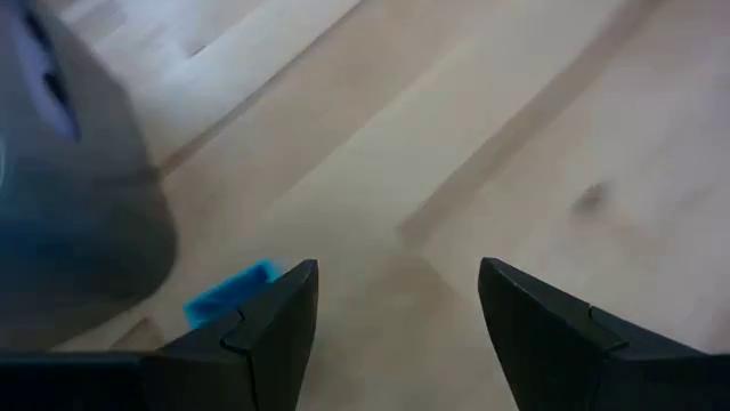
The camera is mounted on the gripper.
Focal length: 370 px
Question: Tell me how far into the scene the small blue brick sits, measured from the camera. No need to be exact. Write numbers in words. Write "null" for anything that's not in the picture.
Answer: One hundred thirty-two millimetres.

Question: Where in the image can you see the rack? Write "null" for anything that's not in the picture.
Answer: null

